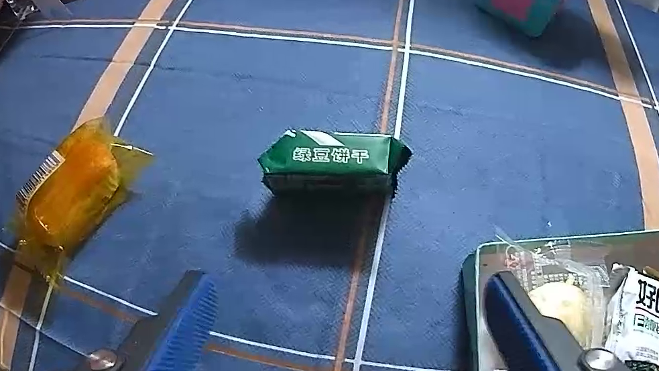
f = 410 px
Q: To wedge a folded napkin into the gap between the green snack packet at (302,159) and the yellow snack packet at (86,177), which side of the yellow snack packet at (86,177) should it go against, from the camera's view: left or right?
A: right
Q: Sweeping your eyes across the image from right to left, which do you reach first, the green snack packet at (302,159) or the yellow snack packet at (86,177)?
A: the green snack packet
